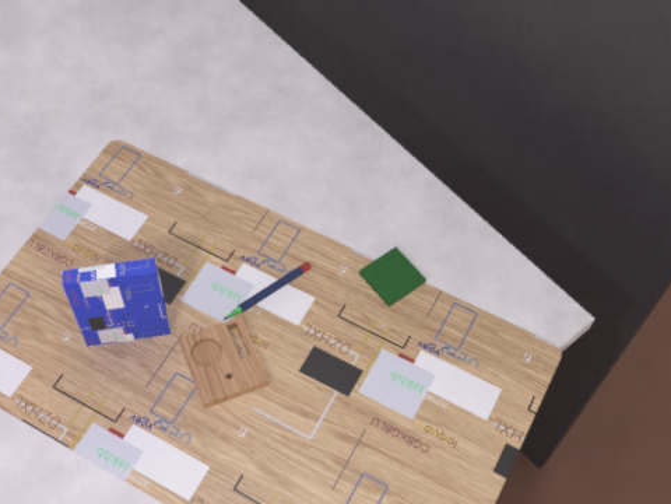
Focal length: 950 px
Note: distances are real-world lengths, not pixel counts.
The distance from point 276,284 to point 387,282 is 12.6 centimetres.
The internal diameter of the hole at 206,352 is 3.4 centimetres.
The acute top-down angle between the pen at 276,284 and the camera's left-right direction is 38 deg.
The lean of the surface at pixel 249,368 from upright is 90 deg.
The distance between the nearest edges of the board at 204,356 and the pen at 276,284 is 0.6 centimetres.
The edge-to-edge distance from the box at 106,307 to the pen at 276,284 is 5.9 centimetres.
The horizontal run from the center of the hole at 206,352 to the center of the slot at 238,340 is 3.6 centimetres.
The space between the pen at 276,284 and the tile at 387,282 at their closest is 5.4 centimetres.
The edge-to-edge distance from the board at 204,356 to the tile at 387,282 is 14.5 centimetres.
